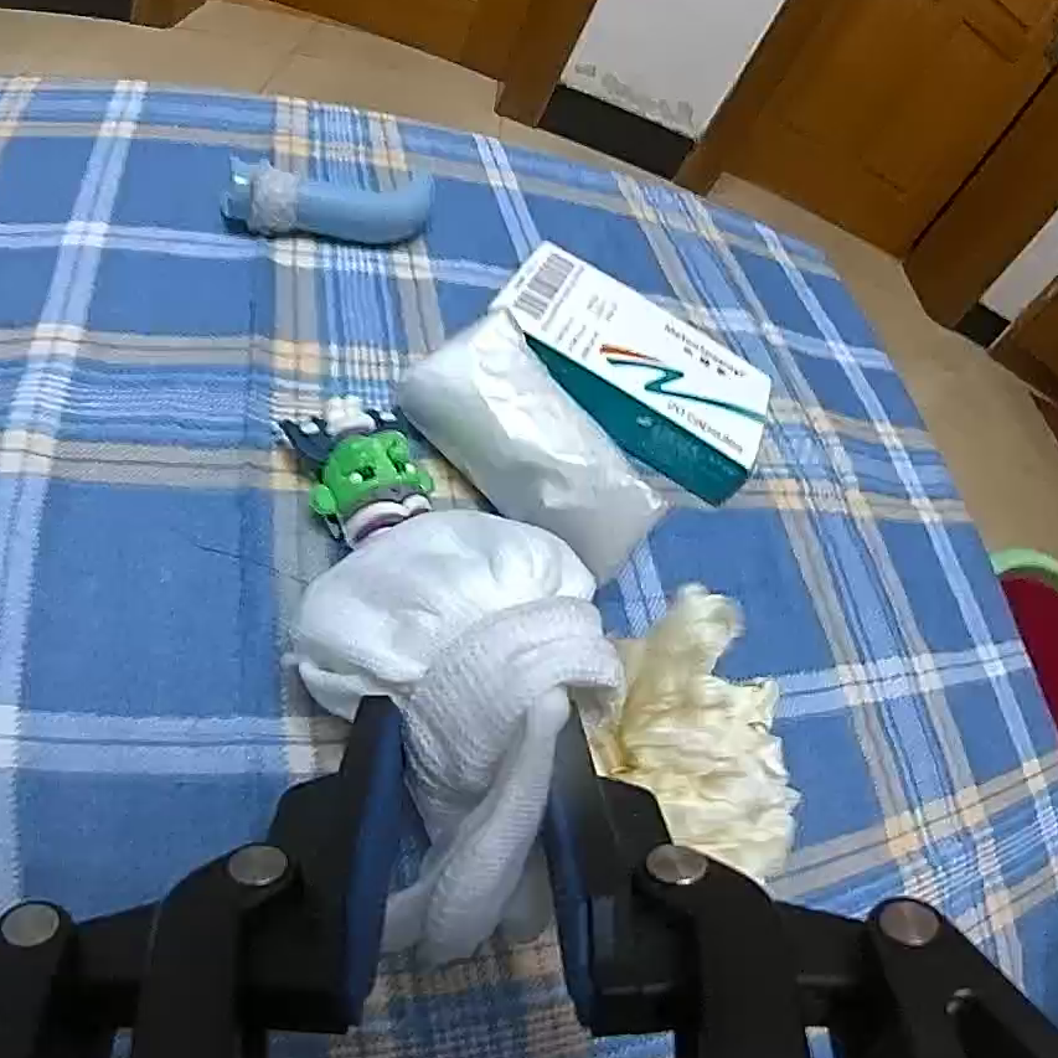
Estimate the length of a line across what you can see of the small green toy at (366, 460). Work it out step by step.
Physical size ≈ 2.3 cm
Opposite edges: (315, 486), (409, 439)
Apparent size = √((409 - 315)² + (486 - 439)²) = 105 px
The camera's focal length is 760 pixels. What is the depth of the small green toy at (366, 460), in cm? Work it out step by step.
Distance from the camera = focal length · physical size / apparent size = 760 · 2.3 / 105 = 16.6 cm
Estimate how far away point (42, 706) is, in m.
0.127
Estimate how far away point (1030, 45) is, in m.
1.330
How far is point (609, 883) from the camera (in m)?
0.075
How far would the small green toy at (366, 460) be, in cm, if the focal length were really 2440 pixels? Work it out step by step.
Distance from the camera = focal length · physical size / apparent size = 2440 · 2.3 / 105 = 53.4 cm
